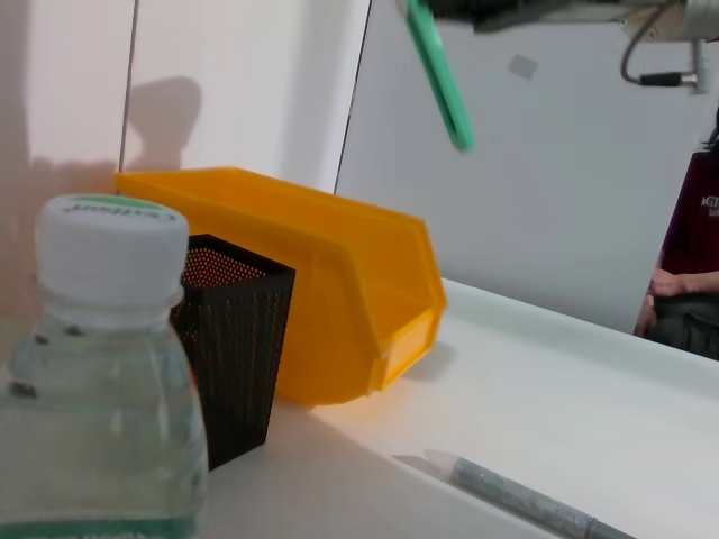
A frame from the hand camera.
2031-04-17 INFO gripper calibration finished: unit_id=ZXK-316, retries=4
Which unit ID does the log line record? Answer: The log line records the unit ID ZXK-316.
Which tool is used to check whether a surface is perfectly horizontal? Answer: A spirit level
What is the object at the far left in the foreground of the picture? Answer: A clear bottle with a white cap
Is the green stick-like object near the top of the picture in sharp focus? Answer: No, it looks somewhat blurry.
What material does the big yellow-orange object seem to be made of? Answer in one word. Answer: Plastic
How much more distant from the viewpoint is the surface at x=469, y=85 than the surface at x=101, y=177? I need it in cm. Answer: approx. 29.3 cm
